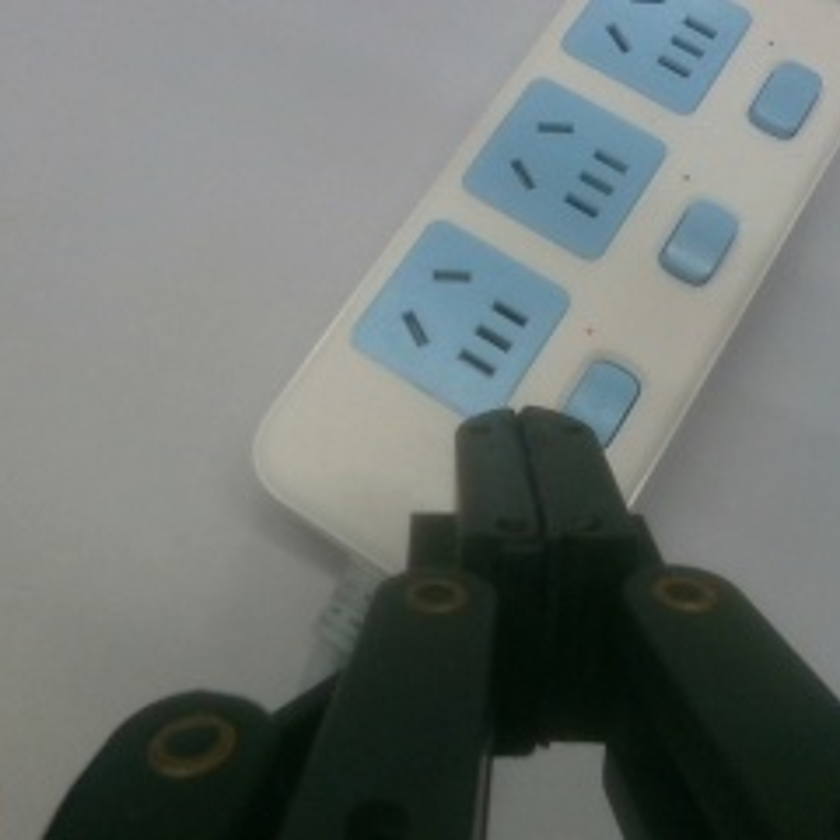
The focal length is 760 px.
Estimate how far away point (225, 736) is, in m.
0.06
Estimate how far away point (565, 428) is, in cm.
11.1
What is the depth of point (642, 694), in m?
0.07
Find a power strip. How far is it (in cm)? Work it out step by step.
Location: (582, 246)
Opposite edges: (447, 169), (713, 361)
Apparent size = √((713 - 447)² + (361 - 169)²) = 328 px
Physical size ≈ 6.9 cm
Depth = focal length · physical size / apparent size = 760 · 6.9 / 328 = 16.0 cm
